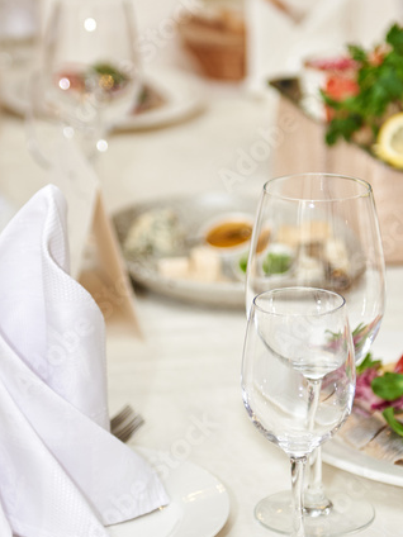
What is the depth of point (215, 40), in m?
2.207
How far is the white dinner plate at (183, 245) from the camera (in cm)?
141.9
